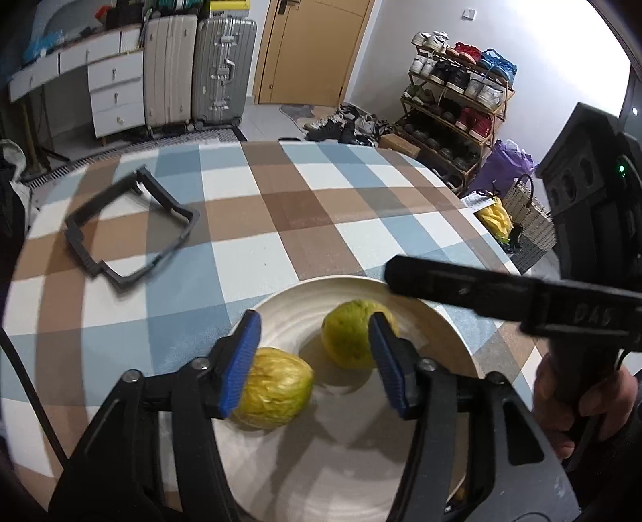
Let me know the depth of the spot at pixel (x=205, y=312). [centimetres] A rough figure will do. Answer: 17
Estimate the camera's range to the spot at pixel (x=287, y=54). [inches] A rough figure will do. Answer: 62
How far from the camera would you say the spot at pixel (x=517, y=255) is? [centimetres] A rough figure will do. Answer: 77
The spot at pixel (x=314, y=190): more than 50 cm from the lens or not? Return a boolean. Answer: false
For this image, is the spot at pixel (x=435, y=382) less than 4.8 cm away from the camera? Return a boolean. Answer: false
